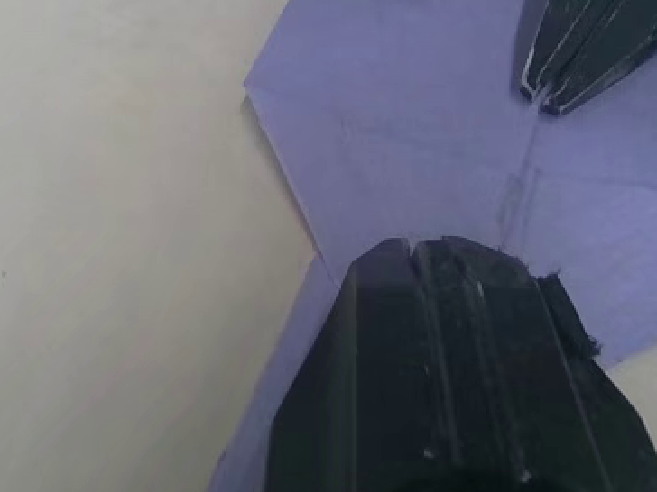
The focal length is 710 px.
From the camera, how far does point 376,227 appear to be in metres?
0.099

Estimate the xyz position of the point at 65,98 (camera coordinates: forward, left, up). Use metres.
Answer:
(0.122, 0.045, 0.025)

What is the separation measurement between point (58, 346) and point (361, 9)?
0.068 meters

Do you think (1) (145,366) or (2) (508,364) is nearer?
(2) (508,364)

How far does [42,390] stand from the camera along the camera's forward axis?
10.0 centimetres

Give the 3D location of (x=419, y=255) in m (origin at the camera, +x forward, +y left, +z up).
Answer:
(0.082, -0.011, -0.001)

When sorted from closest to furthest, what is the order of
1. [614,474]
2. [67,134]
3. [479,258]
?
[614,474] < [479,258] < [67,134]

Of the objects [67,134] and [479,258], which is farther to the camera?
[67,134]

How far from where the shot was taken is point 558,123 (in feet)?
0.343

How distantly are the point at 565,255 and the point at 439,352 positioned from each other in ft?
0.130

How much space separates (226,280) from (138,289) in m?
0.013

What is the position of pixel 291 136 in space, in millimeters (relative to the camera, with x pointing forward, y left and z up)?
(107, 5, 17)

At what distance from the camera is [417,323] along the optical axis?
0.068 meters

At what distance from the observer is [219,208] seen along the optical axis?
107 millimetres

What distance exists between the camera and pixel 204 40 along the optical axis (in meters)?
0.123

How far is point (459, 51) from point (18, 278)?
7.5 centimetres

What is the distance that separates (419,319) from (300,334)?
3.2 cm

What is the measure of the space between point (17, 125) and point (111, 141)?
18mm

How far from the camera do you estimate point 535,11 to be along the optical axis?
4.39 inches

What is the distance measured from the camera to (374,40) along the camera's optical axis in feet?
0.362

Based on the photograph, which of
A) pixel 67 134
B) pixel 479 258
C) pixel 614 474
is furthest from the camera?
pixel 67 134

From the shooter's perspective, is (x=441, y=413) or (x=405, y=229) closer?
(x=441, y=413)

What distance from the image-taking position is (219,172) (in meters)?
0.109
